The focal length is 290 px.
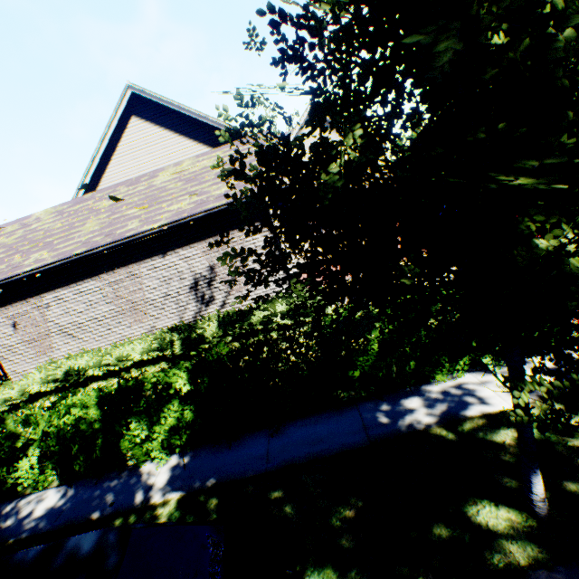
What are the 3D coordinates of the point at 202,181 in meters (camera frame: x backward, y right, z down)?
(-9.50, -2.86, -3.55)

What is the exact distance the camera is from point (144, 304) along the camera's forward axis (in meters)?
9.23

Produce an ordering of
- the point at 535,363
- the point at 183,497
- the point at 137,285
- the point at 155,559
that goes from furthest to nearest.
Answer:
the point at 137,285 > the point at 535,363 > the point at 183,497 > the point at 155,559

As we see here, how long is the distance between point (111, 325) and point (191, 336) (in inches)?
118

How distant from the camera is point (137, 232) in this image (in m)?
8.56

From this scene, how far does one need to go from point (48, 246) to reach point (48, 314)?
220 centimetres

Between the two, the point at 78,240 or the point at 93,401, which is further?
the point at 78,240

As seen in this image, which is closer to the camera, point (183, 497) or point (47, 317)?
point (183, 497)

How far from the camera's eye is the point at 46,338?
951 cm

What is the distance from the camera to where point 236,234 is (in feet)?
28.7

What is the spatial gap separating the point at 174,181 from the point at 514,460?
11.0 metres

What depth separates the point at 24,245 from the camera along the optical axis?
9.84m

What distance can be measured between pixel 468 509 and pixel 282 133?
445 cm

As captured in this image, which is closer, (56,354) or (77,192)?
(56,354)

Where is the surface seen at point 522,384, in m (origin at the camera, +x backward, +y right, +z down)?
(-1.95, 1.57, 0.64)

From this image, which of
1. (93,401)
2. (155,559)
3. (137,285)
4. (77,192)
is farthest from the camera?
(77,192)

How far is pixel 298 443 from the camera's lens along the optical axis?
16.8 ft

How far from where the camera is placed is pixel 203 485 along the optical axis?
16.1 feet

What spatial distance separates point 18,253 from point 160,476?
9058 millimetres

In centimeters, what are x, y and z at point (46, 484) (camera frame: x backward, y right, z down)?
(-613, -515, 413)

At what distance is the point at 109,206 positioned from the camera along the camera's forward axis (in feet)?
32.9

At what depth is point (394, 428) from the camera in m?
4.77

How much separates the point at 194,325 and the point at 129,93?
1314 cm
